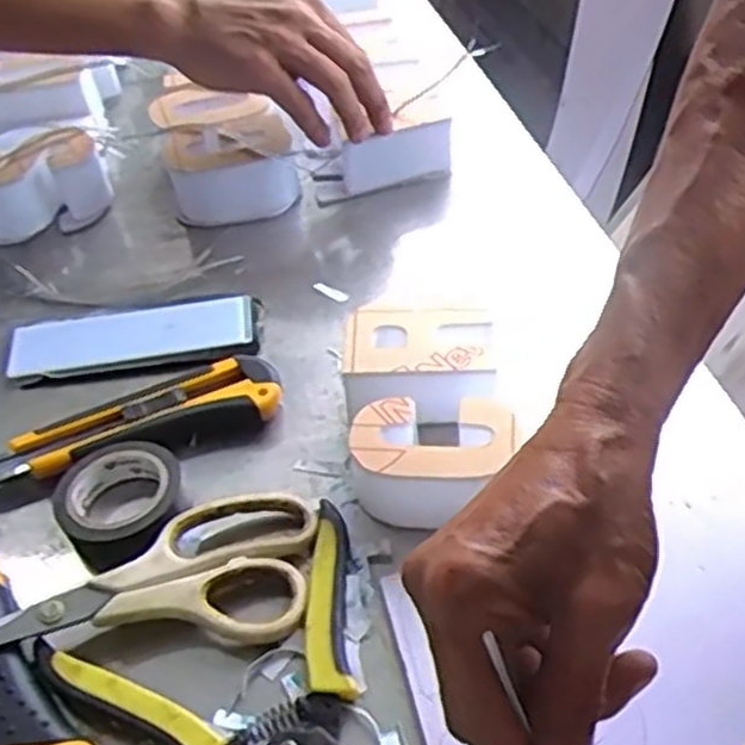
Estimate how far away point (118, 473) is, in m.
0.439
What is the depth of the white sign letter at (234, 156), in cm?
65.1
